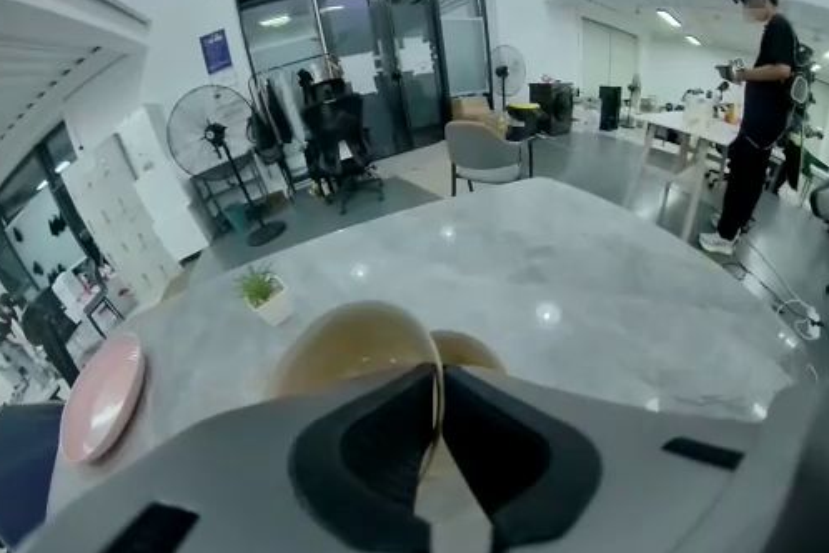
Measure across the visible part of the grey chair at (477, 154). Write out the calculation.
Actual size ~ 38.9 cm
Edge pixels: (451, 157), (522, 149)
Size in pixels = sqrt((522 - 451)**2 + (157 - 149)**2) = 71 px
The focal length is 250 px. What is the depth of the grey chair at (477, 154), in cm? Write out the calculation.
Depth = focal length * actual size / size in pixels = 250 * 38.9 / 71 = 137.0 cm
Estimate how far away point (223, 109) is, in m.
2.077
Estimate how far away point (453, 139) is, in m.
1.277
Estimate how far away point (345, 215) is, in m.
2.231
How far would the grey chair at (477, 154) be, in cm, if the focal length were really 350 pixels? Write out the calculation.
Depth = focal length * actual size / size in pixels = 350 * 38.9 / 71 = 191.8 cm
